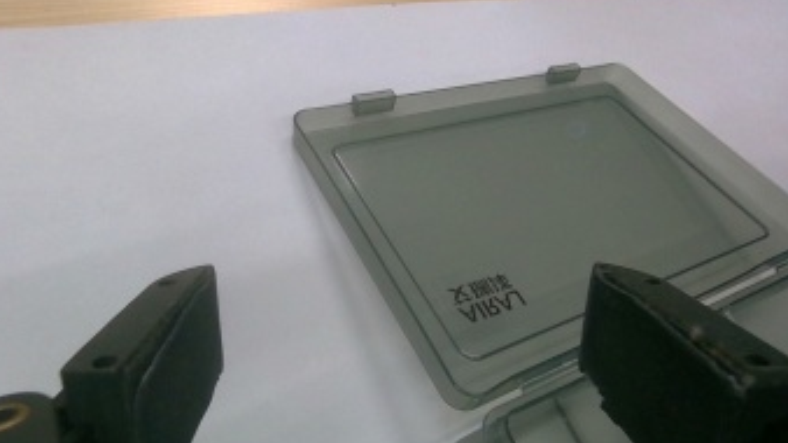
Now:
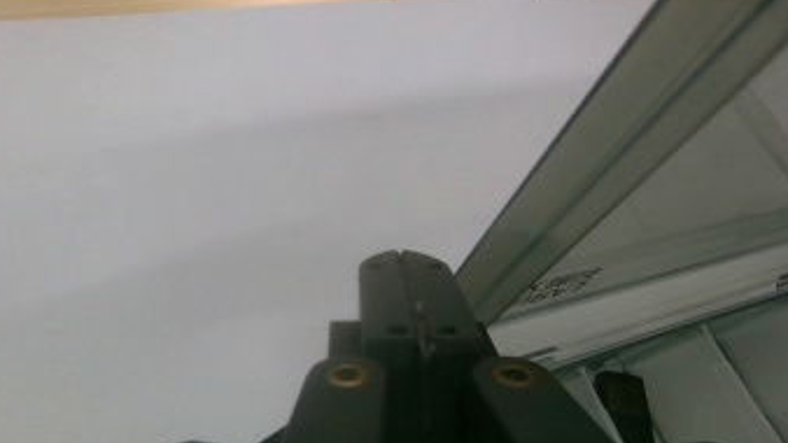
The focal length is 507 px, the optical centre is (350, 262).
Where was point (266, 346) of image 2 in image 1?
[315, 356]
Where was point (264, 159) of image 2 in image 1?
[288, 167]
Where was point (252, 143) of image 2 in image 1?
[275, 151]
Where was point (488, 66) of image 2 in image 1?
[488, 70]
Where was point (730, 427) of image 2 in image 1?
hidden
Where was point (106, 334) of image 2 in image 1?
hidden
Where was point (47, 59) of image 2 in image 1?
[52, 68]
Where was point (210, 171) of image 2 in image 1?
[237, 181]
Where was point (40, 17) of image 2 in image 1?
[37, 24]
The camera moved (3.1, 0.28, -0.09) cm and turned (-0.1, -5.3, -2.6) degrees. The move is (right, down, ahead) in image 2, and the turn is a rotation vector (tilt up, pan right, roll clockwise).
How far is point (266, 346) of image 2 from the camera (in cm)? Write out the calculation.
In image 1: (315, 356)
Lens distortion: small
With the camera's turn undone = (315, 356) rotated by (0.1, 5.3, 2.6) degrees = (358, 354)
Shift in x = 358 - 266 = 92 px
Pixels from centre = 358 - 350 = 8 px
Depth = (focal length * move right - pixels from centre * move ahead) / shift = (507 * 3.1 - 8 * (-0.09)) / 92 = (1571.7 - (-0.72)) / 92 = 1572.42 / 92 = 17.1 cm
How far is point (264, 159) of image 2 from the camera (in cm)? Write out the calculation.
In image 1: (288, 167)
Lens distortion: small
With the camera's turn undone = (288, 167) rotated by (0.1, 5.3, 2.6) degrees = (340, 165)
Shift in x = 340 - 264 = 76 px
Pixels from centre = 340 - 350 = -10 px
Depth = (focal length * move right - pixels from centre * move ahead) / shift = (507 * 3.1 - (-10) * (-0.09)) / 76 = (1571.7 - 0.9) / 76 = 1570.8 / 76 = 20.7 cm
